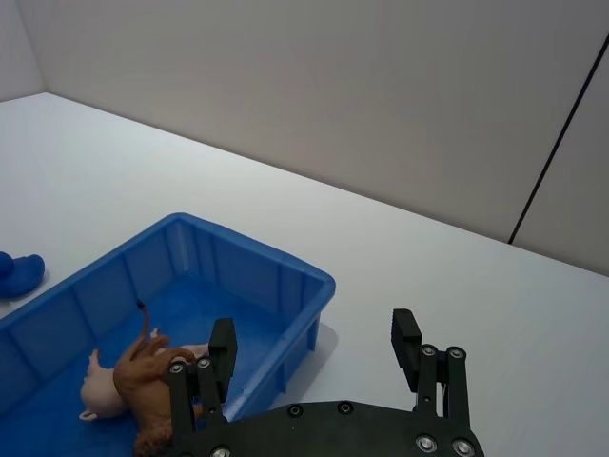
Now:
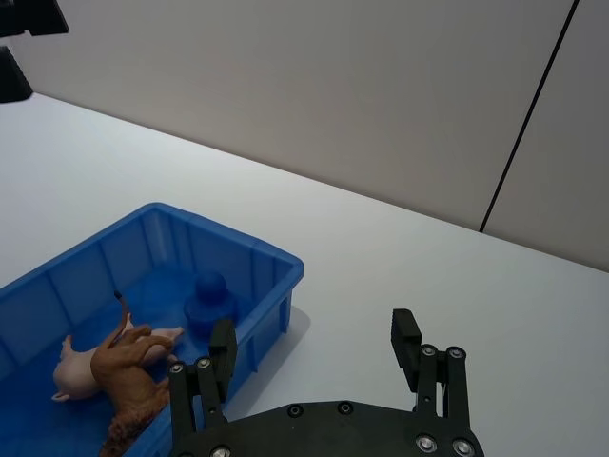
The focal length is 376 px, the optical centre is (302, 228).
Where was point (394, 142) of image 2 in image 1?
[421, 150]
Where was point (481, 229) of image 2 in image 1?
[511, 241]
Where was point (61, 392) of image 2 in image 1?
[88, 411]
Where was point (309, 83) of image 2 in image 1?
[334, 88]
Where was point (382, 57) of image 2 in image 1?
[411, 63]
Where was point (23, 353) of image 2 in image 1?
[47, 368]
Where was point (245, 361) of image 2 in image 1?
[274, 382]
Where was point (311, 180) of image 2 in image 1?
[333, 187]
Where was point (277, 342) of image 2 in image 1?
[304, 360]
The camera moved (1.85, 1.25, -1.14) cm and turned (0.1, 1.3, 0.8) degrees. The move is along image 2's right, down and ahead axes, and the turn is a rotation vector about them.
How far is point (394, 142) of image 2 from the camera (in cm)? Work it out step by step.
Match in image 1: (421, 150)
Lens distortion: small
With the camera's turn undone = (421, 150) rotated by (-0.1, -1.3, -0.8) degrees = (411, 150)
Shift in x = 411 - 394 = 17 px
Pixels from centre = 411 - 302 = 109 px
Depth = (focal length * move right - pixels from centre * move ahead) / shift = (376 * 1.85 - 109 * (-1.14)) / 17 = (695.6 - (-124.26)) / 17 = 819.86 / 17 = 48.2 cm
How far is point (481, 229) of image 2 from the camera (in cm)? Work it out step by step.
Match in image 1: (511, 241)
Lens distortion: small
With the camera's turn undone = (511, 241) rotated by (-0.1, -1.3, -0.8) degrees = (500, 239)
Shift in x = 500 - 481 = 19 px
Pixels from centre = 500 - 302 = 198 px
Depth = (focal length * move right - pixels from centre * move ahead) / shift = (376 * 1.85 - 198 * (-1.14)) / 19 = (695.6 - (-225.72)) / 19 = 921.32 / 19 = 48.5 cm
